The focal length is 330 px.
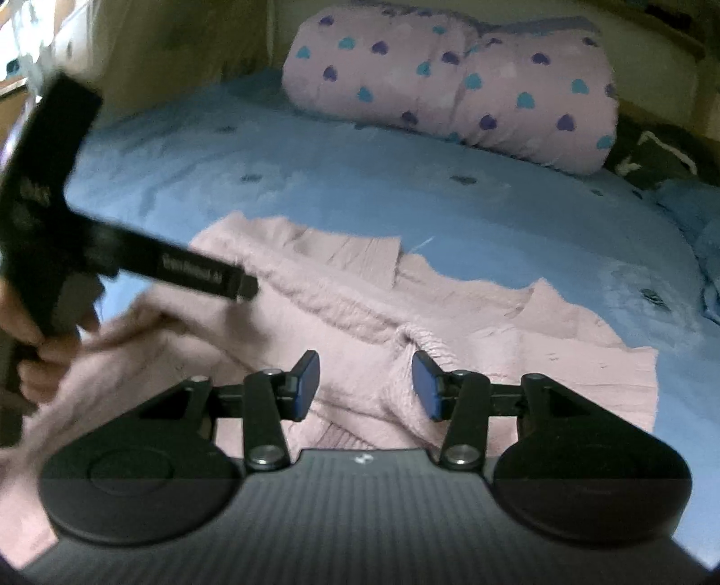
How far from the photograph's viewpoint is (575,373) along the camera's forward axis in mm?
213

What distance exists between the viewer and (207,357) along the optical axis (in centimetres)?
21.7

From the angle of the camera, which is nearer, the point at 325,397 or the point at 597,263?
the point at 325,397

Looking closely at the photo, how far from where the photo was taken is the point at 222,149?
2.042ft

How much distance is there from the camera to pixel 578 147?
60.6cm

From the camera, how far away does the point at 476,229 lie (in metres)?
0.40

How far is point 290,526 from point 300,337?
0.624ft

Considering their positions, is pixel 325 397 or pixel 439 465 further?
pixel 325 397

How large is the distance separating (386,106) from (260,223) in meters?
0.56

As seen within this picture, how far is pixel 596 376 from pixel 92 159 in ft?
3.44

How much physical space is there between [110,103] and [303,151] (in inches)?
31.91

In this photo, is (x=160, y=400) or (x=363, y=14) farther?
(x=363, y=14)

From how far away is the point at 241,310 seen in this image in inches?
9.17

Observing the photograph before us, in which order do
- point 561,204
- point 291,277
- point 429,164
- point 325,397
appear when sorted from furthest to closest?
1. point 429,164
2. point 561,204
3. point 291,277
4. point 325,397

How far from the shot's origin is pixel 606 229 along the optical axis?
0.46 meters

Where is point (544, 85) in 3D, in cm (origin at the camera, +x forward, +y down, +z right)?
(56.6, -42.9, 39.4)

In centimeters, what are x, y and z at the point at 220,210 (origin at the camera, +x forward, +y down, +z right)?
(40.7, -9.3, -19.1)

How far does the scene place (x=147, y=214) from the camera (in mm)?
397

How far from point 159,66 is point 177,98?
0.585ft

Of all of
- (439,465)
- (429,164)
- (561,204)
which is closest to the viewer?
(439,465)

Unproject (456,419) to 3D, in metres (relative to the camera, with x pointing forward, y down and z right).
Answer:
(0.070, 0.032, 0.021)

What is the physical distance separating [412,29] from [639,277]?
2.438 feet

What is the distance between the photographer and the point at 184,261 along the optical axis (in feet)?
0.47
